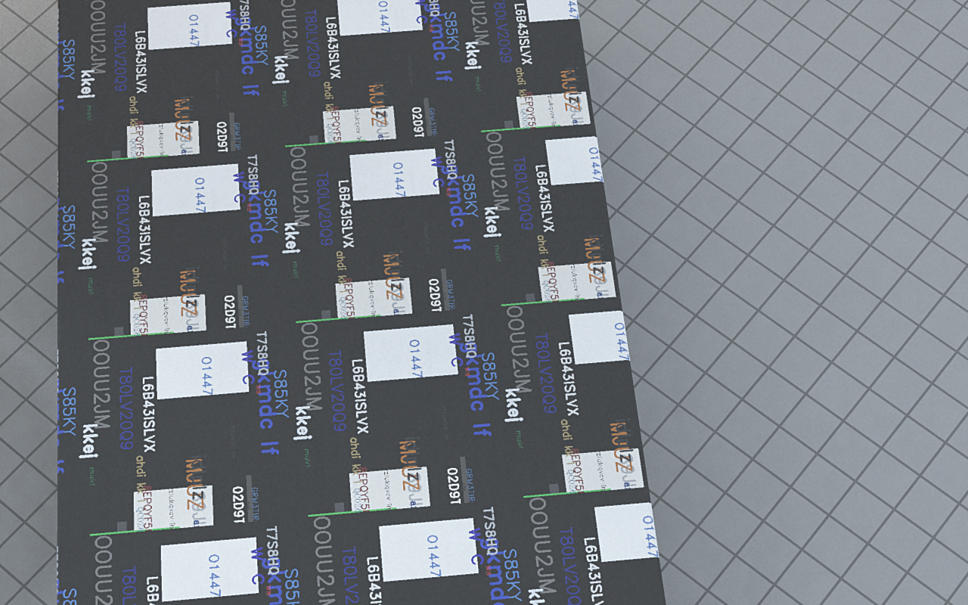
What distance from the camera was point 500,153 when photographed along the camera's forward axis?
543 millimetres

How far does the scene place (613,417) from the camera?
1.663 ft

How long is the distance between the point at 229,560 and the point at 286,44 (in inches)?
6.29

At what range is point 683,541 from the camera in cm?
55.7

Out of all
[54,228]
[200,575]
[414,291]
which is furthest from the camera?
[54,228]

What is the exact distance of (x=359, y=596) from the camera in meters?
0.483

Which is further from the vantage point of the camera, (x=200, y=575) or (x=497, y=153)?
(x=497, y=153)

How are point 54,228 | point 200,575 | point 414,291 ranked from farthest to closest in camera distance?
point 54,228
point 414,291
point 200,575

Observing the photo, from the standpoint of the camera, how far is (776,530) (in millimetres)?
559

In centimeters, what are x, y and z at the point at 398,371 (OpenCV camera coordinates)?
(-2.3, 1.9, 51.2)

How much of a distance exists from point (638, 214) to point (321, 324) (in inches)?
5.28

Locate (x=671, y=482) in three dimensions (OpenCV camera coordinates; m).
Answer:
(0.056, 0.054, 0.566)

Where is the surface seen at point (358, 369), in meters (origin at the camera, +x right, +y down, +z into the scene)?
(-0.034, 0.018, 0.512)

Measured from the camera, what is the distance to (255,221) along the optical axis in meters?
0.532

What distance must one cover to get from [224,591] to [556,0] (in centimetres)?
20.5

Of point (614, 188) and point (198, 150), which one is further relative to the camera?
point (614, 188)

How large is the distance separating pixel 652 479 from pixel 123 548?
0.536 ft

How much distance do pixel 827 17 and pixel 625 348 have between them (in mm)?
185

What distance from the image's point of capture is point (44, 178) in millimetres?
609

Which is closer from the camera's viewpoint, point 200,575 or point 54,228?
point 200,575

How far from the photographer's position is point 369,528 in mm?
491

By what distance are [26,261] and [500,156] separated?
0.526 feet

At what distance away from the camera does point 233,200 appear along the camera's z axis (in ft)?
1.754
